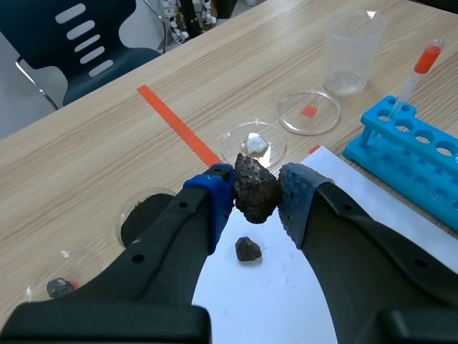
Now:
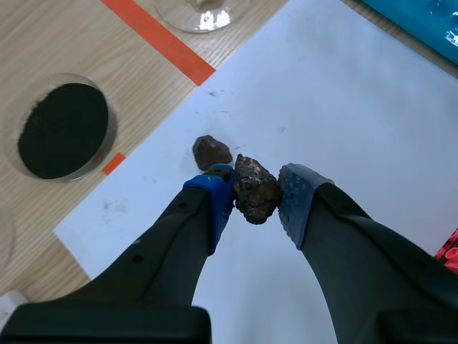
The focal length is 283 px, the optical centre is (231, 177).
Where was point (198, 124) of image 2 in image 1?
[241, 229]
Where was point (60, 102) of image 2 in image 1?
[153, 204]
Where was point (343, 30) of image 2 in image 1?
[343, 177]
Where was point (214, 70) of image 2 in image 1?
hidden
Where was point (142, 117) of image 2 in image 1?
hidden
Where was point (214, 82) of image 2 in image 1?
hidden
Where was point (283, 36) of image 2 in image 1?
hidden
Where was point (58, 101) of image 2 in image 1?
[152, 203]
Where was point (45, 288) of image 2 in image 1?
hidden
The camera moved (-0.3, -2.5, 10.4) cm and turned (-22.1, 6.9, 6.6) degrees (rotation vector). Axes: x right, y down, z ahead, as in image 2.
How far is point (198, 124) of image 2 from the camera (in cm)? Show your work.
Same point in image 1: (241, 229)
Lens distortion: small
Corrected for the turn = (241, 229) rotated by (22.1, -6.9, -6.6) degrees = (206, 119)
Shift in x = 206 - 198 = 8 px, too small to triangulate
Depth by eye ~ 22.2 cm
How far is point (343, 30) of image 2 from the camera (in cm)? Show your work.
Same point in image 1: (343, 177)
Lens distortion: small
Corrected for the turn = (343, 177) rotated by (22.1, -6.9, -6.6) degrees = (305, 53)
Shift in x = 305 - 343 = -38 px
Pixels from centre = 305 - 231 = 74 px
Depth = (focal length * move right - pixels from centre * move ahead) / shift = (283 * (-0.3) - 74 * 10.4) / (-38) = (-84.9 - 769.6) / (-38) = -854.5 / (-38) = 22.5 cm
